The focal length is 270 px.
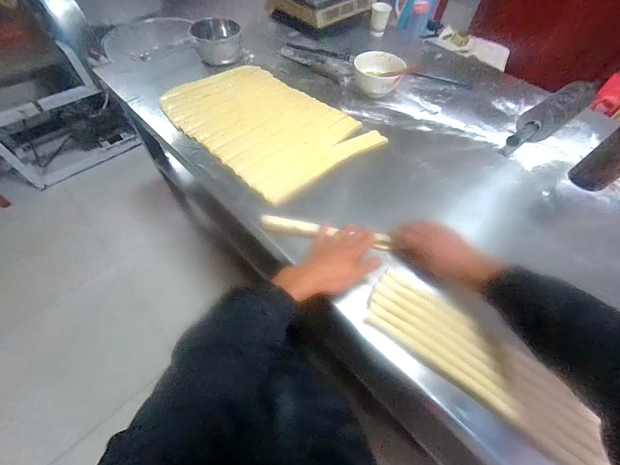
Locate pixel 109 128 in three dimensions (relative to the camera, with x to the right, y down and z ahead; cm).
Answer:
(-132.5, -68.9, 180.9)

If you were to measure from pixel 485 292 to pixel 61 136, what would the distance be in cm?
228.0

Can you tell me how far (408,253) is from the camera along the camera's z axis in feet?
1.663

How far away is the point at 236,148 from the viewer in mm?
675

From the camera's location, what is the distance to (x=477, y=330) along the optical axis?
1.416 ft

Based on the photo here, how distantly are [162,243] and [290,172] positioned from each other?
1.382m

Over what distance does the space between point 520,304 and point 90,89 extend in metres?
2.115

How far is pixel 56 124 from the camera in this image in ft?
5.259

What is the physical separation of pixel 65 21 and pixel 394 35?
5.232ft

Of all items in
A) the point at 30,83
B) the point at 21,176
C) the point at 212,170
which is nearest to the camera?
the point at 212,170

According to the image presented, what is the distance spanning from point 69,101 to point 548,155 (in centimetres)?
222.7

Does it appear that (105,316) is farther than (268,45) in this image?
Yes

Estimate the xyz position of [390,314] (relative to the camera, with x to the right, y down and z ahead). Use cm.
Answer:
(13.1, 13.3, 44.5)

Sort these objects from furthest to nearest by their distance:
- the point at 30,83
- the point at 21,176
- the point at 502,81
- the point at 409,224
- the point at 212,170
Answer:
1. the point at 21,176
2. the point at 30,83
3. the point at 502,81
4. the point at 212,170
5. the point at 409,224

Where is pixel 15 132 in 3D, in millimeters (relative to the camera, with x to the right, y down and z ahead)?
(-1582, -536, 1469)

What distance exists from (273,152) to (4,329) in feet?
4.373

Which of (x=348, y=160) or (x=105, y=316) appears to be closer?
(x=348, y=160)

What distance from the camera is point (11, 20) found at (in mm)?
1163

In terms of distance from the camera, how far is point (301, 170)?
632 mm

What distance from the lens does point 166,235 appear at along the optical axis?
1.721 metres

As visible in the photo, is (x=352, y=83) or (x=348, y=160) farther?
(x=352, y=83)

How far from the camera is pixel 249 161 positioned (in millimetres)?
648

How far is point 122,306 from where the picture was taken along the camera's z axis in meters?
1.400
